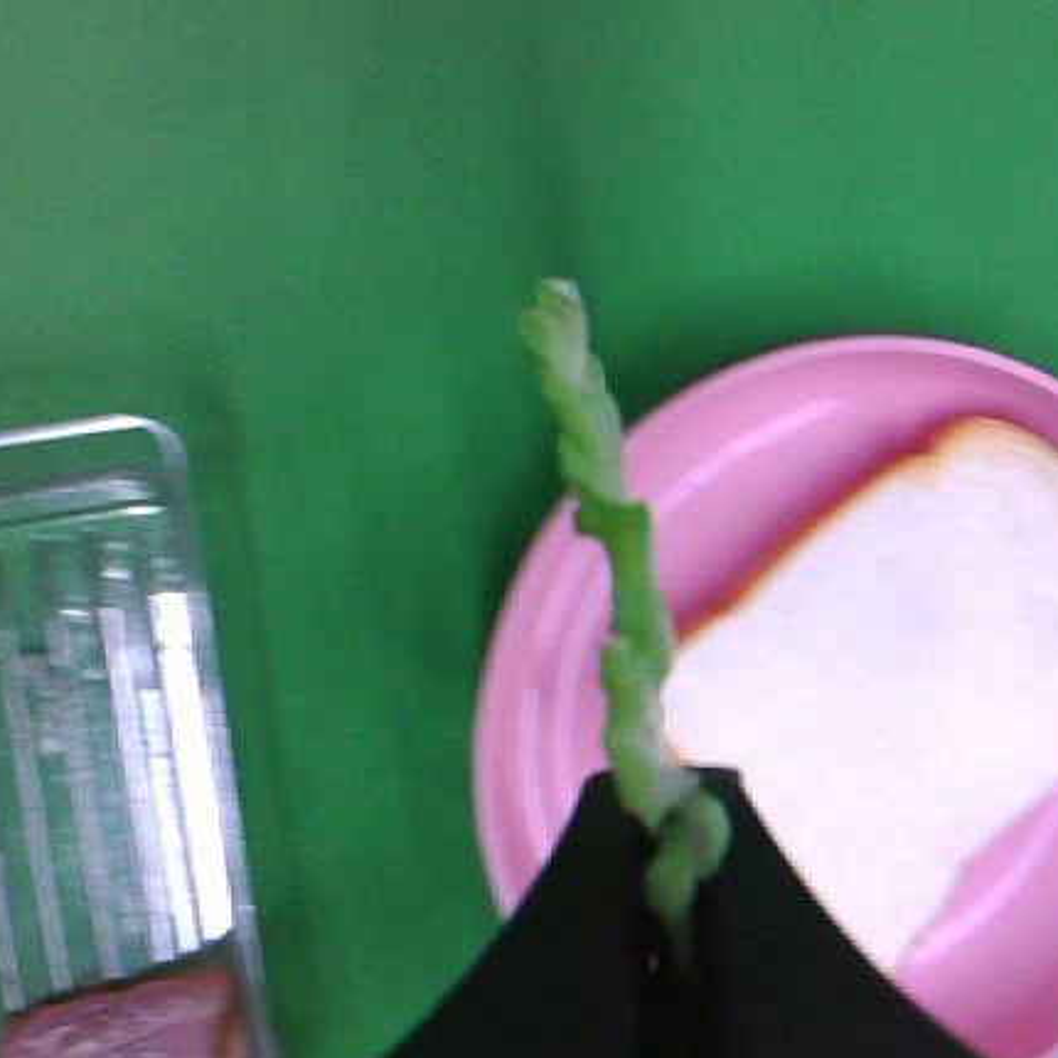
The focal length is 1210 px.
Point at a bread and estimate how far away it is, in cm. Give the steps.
Location: (931, 658)
Edges: (805, 532), (1046, 792)
Size in pixels = √((1046 − 805)² + (792 − 532)²) = 355 px
Actual size ≈ 9.7 cm
Depth = focal length × actual size / size in pixels = 1210 × 9.7 / 355 = 33.1 cm
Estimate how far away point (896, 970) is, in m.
0.324
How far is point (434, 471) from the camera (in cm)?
31.4
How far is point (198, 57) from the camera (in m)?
0.298
